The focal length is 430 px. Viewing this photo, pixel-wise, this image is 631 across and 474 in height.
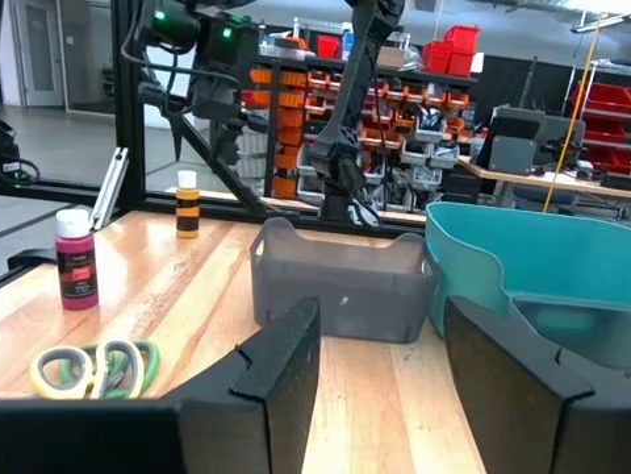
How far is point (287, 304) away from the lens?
42.5 cm

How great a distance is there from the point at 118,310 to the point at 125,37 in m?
0.453

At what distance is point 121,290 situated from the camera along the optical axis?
49.1 centimetres

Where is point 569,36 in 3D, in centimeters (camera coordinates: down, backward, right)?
(-223.1, -450.3, 282.9)

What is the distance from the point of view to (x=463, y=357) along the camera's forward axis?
90 millimetres

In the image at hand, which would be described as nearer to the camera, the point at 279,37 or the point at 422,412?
the point at 422,412

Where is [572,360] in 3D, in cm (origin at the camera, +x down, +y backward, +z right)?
(2.0, -6.7, 4.2)

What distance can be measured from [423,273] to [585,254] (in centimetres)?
27.7

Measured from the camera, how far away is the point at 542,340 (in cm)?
7.5

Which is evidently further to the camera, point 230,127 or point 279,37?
point 279,37

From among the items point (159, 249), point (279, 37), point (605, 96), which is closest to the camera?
point (159, 249)

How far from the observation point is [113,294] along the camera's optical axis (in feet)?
1.585

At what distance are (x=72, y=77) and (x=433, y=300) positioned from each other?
5.668 metres

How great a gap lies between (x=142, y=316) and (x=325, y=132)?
419 millimetres

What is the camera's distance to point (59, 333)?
0.403m

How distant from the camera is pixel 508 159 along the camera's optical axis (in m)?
2.179

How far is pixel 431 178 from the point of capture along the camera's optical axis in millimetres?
2293
